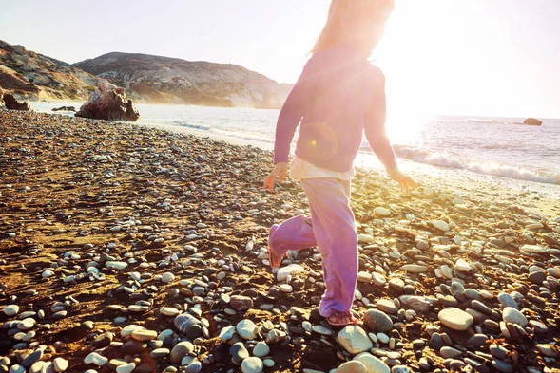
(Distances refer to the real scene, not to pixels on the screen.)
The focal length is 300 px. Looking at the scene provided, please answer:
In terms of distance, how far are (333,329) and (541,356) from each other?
5.43 ft

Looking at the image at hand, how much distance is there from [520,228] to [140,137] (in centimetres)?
1381

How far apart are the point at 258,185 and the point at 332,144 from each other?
5.19 metres

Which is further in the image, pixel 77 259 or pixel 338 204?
pixel 77 259

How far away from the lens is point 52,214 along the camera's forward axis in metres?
5.05

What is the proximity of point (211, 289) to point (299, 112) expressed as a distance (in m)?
2.05

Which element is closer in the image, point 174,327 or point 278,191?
point 174,327

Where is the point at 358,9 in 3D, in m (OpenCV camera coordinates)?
(0.67, -1.50, 2.57)

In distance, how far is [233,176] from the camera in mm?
8318

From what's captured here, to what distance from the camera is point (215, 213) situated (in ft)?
18.4

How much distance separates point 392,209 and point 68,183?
6986 millimetres

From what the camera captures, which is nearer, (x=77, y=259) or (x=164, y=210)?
(x=77, y=259)

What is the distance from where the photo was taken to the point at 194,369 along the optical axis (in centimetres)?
218

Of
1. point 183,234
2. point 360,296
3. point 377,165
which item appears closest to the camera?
point 360,296

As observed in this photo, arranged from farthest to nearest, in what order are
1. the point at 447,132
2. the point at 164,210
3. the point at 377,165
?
the point at 447,132 → the point at 377,165 → the point at 164,210

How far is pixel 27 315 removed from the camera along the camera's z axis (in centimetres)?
264

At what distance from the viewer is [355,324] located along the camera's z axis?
8.82 ft

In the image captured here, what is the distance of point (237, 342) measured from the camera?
2473 millimetres

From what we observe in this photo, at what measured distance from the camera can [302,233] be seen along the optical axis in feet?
10.6

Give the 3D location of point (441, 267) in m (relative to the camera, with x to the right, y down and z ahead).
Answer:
(2.03, 1.01, 3.80)

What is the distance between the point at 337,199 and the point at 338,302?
931 mm

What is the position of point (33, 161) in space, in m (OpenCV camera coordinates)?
(-6.56, -0.66, 8.12)

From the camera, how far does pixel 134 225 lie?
188 inches
